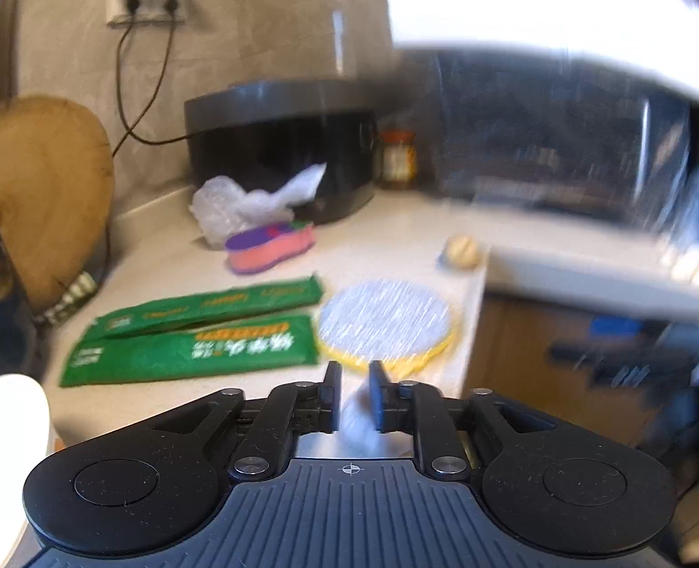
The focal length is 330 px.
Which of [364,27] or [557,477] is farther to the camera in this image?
[364,27]

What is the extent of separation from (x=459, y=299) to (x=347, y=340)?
0.123 m

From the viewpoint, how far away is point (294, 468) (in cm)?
6.1

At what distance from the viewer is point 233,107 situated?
414 mm

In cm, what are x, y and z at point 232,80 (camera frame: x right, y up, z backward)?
(-29.1, 50.7, -68.4)

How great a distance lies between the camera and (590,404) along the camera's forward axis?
42.9cm

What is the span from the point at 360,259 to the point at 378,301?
11.6cm

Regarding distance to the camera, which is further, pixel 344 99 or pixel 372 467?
pixel 344 99

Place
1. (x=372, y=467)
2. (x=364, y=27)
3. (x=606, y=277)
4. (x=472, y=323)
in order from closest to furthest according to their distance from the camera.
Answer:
(x=372, y=467) < (x=472, y=323) < (x=606, y=277) < (x=364, y=27)

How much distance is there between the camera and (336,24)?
56.7 centimetres

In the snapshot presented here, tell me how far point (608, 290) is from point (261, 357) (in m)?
0.421

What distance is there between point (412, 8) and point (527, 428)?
0.538 meters

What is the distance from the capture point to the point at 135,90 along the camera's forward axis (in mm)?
469

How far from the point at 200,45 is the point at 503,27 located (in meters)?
0.633

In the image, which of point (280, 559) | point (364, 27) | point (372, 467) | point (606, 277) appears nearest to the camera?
point (280, 559)

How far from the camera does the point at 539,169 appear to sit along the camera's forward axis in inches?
17.19

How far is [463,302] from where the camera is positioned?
0.297 meters

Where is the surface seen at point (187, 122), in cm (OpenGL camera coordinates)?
(-27.8, 27.8, -47.7)

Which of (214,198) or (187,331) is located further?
(214,198)

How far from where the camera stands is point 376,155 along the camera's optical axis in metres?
0.568

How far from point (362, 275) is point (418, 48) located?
1.219 ft

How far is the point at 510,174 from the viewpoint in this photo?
0.463m

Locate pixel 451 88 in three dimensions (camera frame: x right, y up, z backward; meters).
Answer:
(0.158, 0.304, -0.438)
